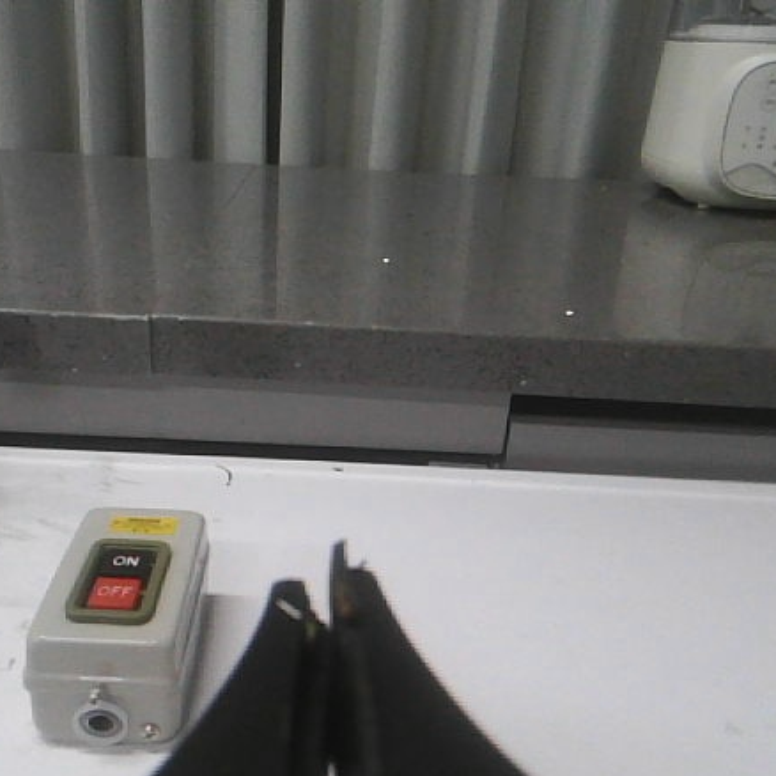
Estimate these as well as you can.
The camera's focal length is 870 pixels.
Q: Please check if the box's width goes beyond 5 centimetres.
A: Yes.
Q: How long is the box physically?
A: Roughly 10.5 centimetres.
